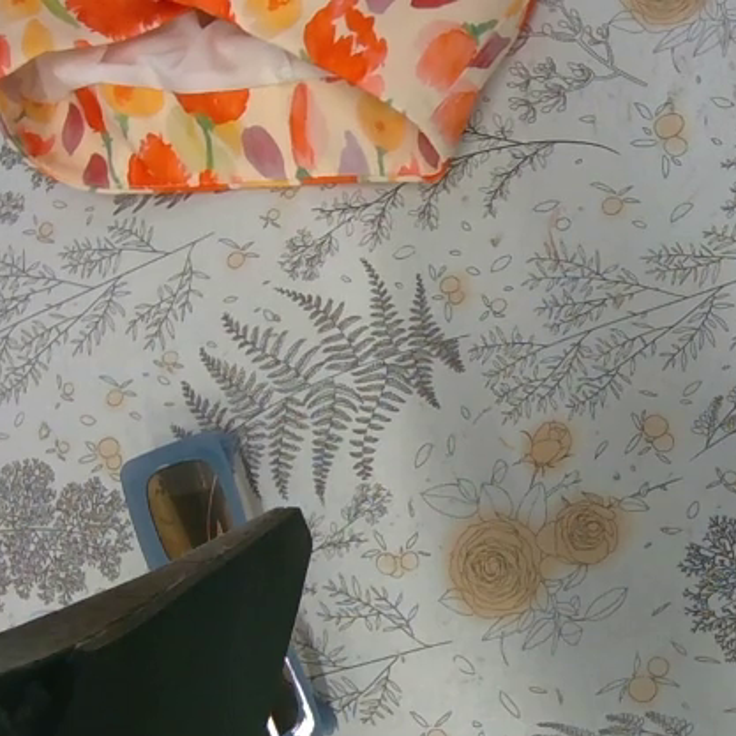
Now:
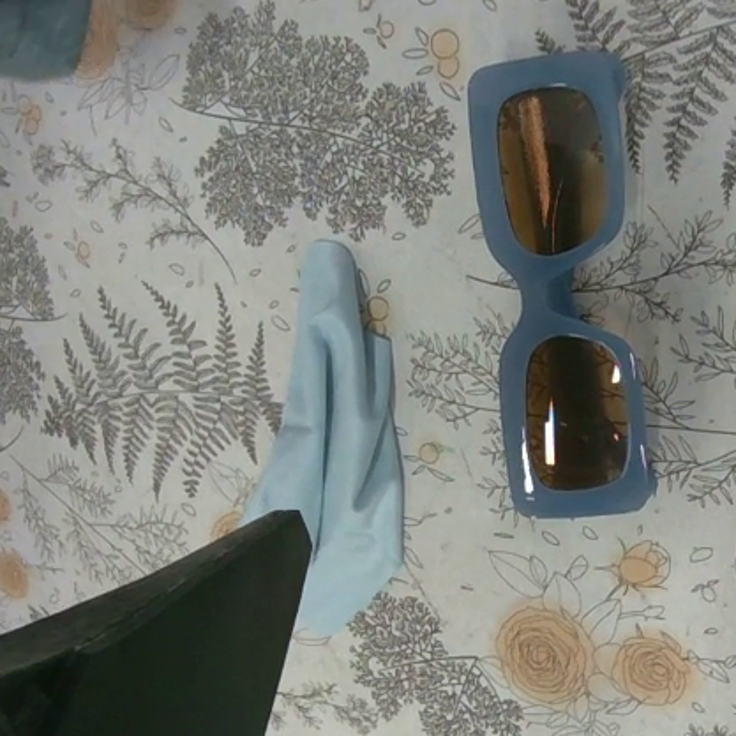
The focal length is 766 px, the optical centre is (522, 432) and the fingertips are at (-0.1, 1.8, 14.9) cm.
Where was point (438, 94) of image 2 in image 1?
[110, 482]
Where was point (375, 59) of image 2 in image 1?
[59, 468]
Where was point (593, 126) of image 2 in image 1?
[214, 479]
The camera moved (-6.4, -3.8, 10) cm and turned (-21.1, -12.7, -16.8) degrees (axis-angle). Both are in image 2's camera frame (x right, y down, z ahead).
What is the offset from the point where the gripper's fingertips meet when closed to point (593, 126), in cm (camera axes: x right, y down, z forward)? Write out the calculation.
In image 1: (214, 479)
Lens distortion: small
With the camera's turn undone = (214, 479) rotated by (21.1, 12.7, 16.8) degrees = (425, 129)
Shift in x = 425 − 593 = -168 px
Pixels from centre = 425 − 522 = -97 px
Depth = (focal length × move right − pixels from centre × move ahead) / shift = (766 × (-6.4) − (-97) × 10) / (-168) = (-4902.4 − (-970)) / (-168) = -3932.4 / (-168) = 23.4 cm
Right of the camera = (x − centre x) × depth / focal length = (593 − 522) × 23.4 / 766 = 2.2 cm
Down from the camera = (y − centre y) × depth / focal length = (126 − 432) × 23.4 / 766 = -9.3 cm
From the fingertips = (right, down, depth) − fingertips = (2.2, -9.3, 23.4) − (-0.1, 1.8, 14.9) = (2.3, -11.1, 8.5) cm
Between the fingers? no
